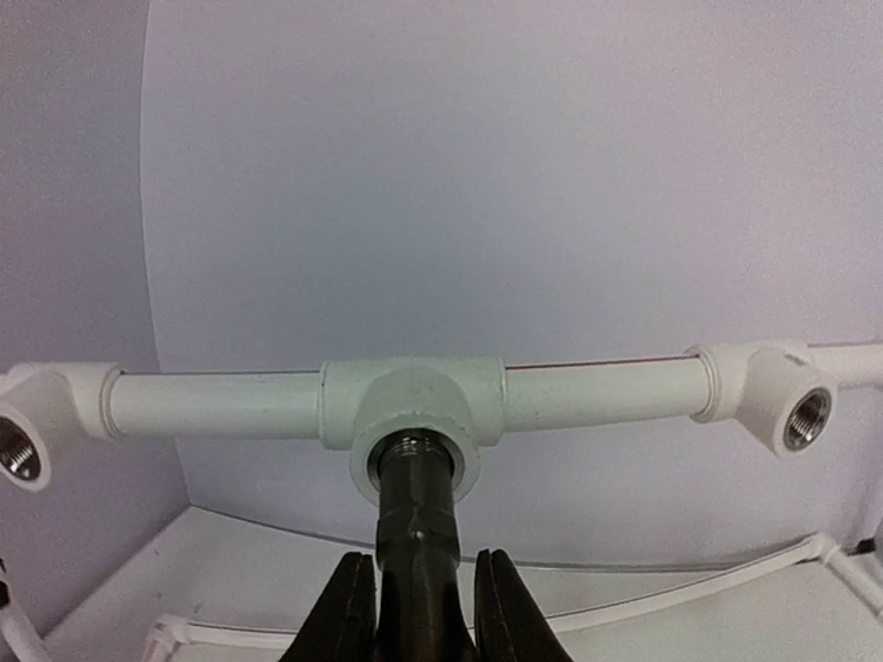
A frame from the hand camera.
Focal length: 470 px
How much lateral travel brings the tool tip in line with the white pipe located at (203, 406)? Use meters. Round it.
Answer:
left by 0.08m
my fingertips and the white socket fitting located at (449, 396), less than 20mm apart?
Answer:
no
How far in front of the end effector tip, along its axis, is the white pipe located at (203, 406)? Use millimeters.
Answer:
approx. 63mm
